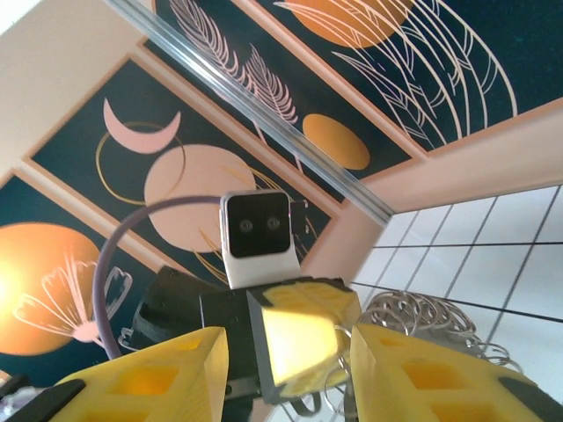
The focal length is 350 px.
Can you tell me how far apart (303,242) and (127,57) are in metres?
0.592

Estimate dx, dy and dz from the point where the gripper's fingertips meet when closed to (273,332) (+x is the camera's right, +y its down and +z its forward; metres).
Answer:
(-0.006, 0.018, 0.062)

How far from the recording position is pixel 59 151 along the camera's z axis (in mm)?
727

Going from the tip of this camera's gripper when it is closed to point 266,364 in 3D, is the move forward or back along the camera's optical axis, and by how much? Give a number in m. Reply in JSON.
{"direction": "forward", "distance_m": 0.069}

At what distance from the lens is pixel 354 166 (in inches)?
32.58

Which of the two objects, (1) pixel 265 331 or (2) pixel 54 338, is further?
(2) pixel 54 338

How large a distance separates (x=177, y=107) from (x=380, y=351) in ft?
2.715

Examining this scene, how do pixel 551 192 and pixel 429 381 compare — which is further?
pixel 551 192

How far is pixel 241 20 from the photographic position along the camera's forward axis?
627 millimetres

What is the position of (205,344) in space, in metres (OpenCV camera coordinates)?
(-0.017, 0.029, 0.078)

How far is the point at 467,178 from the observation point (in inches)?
24.30

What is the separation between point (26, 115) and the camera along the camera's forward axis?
716 millimetres

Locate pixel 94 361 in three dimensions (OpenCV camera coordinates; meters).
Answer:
(-0.382, 0.301, 0.704)

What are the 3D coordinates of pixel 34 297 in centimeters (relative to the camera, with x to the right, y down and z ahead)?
(-49.2, 16.6, 68.7)

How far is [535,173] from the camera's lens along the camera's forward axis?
0.515 meters

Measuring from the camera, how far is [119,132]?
0.766 m

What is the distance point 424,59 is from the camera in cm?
47.0

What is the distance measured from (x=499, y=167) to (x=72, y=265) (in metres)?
0.817

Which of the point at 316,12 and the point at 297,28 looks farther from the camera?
the point at 297,28

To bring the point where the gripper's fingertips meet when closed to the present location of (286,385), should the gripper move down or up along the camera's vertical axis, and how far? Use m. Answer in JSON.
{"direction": "down", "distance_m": 0.040}

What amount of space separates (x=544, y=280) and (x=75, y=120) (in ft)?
2.863

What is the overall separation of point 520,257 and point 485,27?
0.943 feet

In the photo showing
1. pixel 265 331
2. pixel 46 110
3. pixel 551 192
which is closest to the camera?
pixel 265 331

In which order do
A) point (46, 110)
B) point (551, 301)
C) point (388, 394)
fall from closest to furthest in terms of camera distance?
1. point (388, 394)
2. point (551, 301)
3. point (46, 110)

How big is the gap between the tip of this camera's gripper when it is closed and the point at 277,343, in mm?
64

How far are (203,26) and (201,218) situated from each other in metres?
0.406

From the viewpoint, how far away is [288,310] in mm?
156
